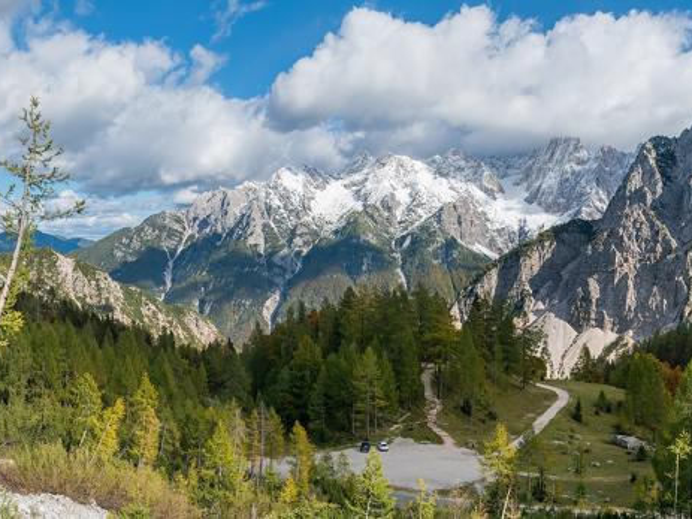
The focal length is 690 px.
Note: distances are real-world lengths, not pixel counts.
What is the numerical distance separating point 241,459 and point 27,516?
37570 millimetres

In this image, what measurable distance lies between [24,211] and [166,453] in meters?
55.5

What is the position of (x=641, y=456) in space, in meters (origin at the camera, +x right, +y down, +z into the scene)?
(30.64, 20.42, 71.10)

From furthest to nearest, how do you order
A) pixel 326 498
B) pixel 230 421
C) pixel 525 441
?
1. pixel 230 421
2. pixel 525 441
3. pixel 326 498

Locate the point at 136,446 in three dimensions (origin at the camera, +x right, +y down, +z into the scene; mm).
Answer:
(-20000, 17874, 66983)

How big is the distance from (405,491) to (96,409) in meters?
30.8

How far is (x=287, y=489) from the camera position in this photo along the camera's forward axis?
135 feet

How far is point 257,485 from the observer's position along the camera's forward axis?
5655cm

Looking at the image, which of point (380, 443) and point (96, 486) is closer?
point (96, 486)

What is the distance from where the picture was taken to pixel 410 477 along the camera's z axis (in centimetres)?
6197

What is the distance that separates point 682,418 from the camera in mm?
46299

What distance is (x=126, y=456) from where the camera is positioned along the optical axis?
69656mm

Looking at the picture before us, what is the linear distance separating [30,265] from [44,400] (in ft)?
190

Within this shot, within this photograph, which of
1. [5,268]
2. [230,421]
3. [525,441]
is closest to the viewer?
[5,268]

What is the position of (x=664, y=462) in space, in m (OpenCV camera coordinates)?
(21.76, 13.89, 46.89)

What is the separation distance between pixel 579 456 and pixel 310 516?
51.1 meters

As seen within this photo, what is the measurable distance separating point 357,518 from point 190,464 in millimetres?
54048

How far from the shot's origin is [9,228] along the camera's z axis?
22.0 meters

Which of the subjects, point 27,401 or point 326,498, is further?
point 27,401

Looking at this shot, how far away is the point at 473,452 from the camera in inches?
2866

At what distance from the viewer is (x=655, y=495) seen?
164ft

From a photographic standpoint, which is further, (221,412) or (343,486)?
(221,412)

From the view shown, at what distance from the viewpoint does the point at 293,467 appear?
59.5 m
